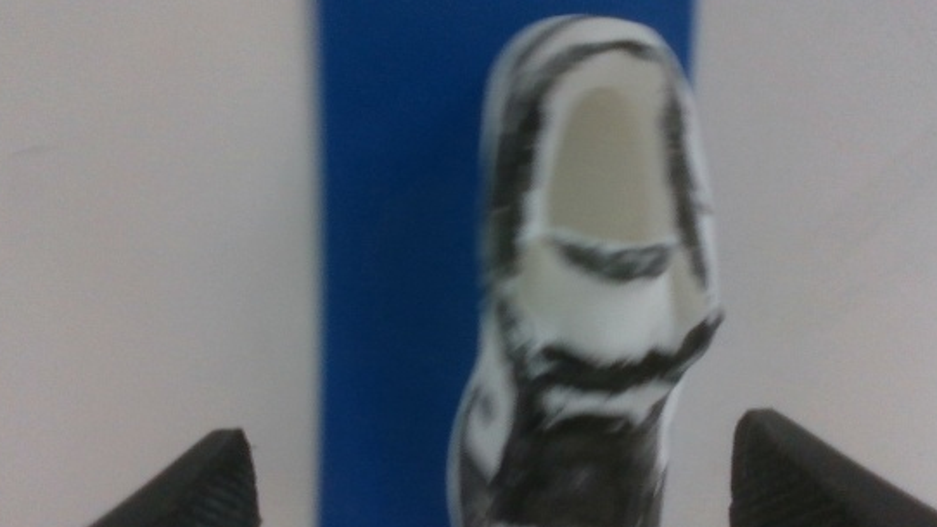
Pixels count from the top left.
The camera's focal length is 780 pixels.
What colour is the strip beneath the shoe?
The strip beneath the shoe is blue.
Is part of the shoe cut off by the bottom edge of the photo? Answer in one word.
Yes
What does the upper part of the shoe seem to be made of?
Fabric
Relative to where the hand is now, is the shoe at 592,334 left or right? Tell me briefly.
Right!
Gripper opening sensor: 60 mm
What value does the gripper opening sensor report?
60 mm
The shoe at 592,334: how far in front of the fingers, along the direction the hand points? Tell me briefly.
Close to 3.6 cm.
